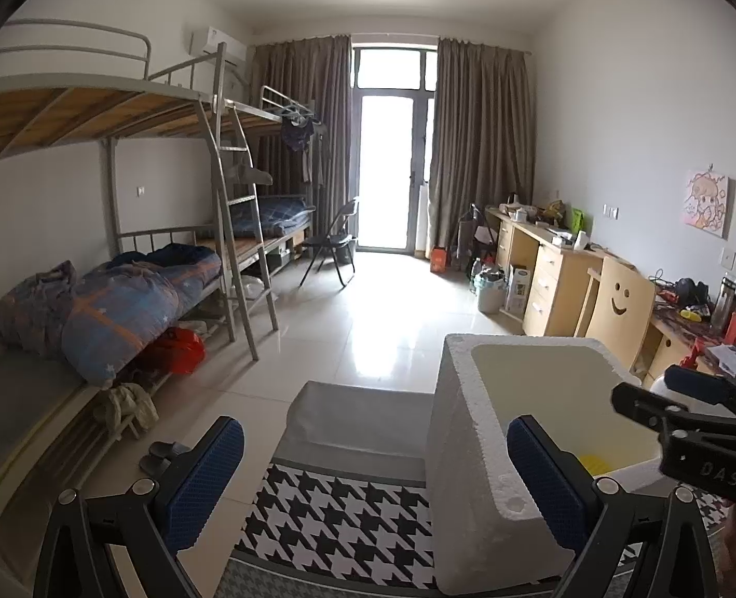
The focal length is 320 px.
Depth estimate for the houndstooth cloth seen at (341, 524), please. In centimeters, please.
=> 24.8
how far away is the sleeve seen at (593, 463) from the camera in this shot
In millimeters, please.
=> 219
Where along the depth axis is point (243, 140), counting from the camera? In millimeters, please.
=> 1648
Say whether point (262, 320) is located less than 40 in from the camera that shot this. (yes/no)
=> no
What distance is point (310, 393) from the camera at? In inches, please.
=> 16.9
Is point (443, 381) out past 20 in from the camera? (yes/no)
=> no
